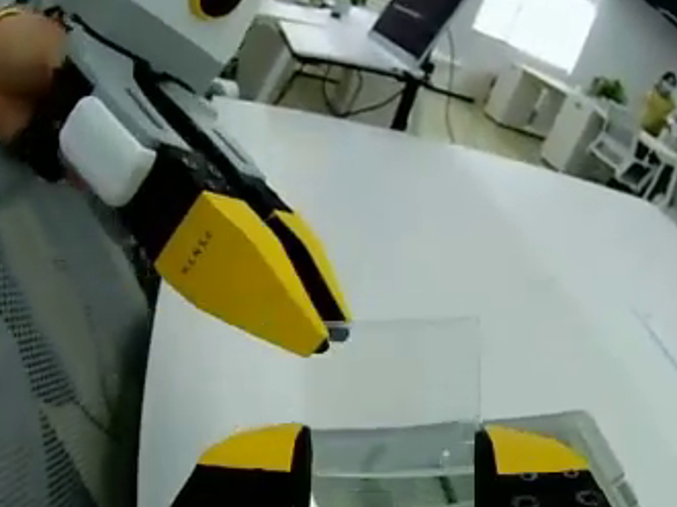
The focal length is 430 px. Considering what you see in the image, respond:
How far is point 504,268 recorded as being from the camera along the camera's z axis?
487mm

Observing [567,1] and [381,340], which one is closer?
[381,340]

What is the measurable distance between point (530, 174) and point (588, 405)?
2.005 ft

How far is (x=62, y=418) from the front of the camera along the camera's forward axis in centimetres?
23.0

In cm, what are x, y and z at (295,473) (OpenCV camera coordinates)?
(-1.0, 4.7, 8.5)

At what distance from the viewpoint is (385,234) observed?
48.4cm

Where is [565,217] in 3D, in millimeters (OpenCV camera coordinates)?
(401, -62, 691)

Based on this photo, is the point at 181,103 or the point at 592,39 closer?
the point at 181,103

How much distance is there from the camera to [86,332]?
25.9cm

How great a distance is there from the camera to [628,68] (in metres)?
4.519

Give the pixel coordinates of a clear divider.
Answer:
(399,371)

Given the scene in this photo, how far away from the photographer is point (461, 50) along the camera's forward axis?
443.2 centimetres

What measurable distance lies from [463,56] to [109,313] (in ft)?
16.557

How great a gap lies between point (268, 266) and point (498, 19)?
5.256 metres

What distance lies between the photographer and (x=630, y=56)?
4429 mm

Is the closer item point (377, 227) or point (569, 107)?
point (377, 227)

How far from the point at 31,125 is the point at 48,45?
0.031 meters

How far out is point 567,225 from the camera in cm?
66.6
